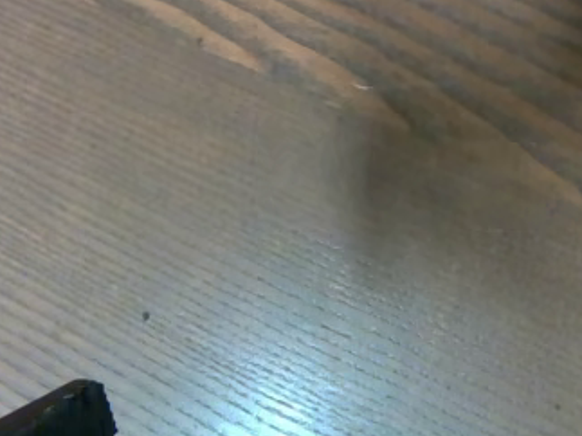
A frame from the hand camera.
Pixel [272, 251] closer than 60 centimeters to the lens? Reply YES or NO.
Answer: YES
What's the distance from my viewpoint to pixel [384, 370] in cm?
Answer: 22 centimeters
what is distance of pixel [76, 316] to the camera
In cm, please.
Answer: 24 centimeters
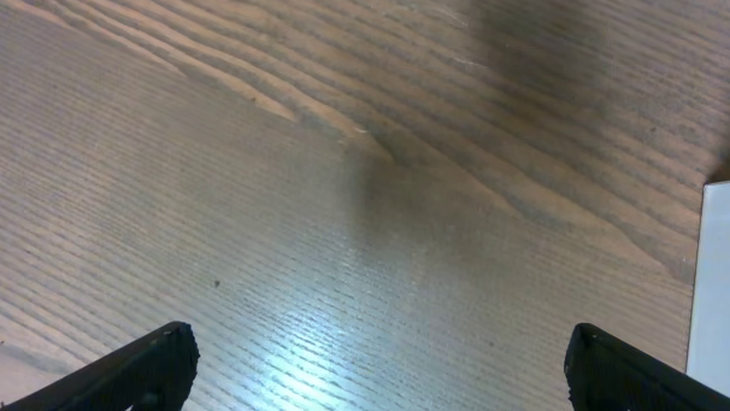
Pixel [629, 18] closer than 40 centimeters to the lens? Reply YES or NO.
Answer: YES
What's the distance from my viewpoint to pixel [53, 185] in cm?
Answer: 24 centimeters
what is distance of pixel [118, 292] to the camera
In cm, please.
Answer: 23 centimeters
